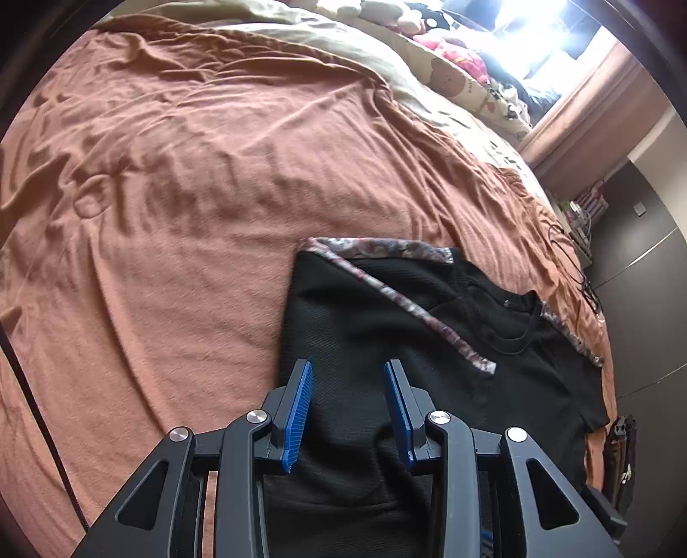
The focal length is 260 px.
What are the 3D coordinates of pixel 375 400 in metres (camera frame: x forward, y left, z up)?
(0.192, -0.024, -0.079)

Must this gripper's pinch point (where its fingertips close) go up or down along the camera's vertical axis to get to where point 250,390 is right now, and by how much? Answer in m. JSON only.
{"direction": "down", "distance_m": 0.029}

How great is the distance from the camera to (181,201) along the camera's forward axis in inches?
7.48

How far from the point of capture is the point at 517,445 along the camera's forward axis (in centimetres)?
5.8

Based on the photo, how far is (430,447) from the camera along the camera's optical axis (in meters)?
0.068

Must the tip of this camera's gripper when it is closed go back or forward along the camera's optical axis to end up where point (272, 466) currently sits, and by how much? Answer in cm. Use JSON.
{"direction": "back", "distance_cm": 6.7}

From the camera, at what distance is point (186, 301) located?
0.564ft

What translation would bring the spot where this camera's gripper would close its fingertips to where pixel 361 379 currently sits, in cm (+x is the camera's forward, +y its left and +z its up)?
(6.5, -1.3, -2.7)

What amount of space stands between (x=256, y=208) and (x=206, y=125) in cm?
14.3

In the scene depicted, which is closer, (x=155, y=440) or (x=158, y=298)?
(x=155, y=440)

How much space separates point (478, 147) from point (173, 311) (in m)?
0.850

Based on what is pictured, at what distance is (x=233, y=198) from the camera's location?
0.209 metres

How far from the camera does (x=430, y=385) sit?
21.8 cm

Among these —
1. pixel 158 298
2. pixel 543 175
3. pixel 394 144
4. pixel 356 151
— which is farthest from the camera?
pixel 543 175

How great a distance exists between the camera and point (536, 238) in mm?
467

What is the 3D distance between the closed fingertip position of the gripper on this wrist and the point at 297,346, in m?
0.067

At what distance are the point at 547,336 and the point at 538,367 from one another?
0.211 feet

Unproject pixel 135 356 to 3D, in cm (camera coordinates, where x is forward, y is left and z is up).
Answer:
(13.8, 14.6, -4.0)

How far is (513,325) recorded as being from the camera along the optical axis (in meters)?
0.306

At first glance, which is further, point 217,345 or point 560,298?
point 560,298

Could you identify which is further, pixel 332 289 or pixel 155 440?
pixel 332 289

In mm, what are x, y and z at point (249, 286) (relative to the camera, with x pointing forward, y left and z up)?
(197, 75, 9)

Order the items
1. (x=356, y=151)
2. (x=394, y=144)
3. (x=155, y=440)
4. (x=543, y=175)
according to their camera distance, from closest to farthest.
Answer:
1. (x=155, y=440)
2. (x=356, y=151)
3. (x=394, y=144)
4. (x=543, y=175)

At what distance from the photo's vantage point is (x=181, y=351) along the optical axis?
157 millimetres

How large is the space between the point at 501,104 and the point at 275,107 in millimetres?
1317

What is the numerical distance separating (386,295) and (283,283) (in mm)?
87

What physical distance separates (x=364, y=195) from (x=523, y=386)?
31.2cm
